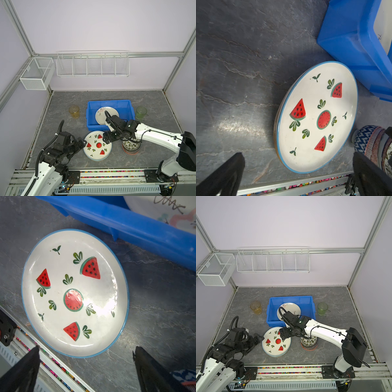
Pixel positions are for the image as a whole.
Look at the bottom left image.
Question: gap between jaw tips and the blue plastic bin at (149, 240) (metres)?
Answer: ~0.103 meters.

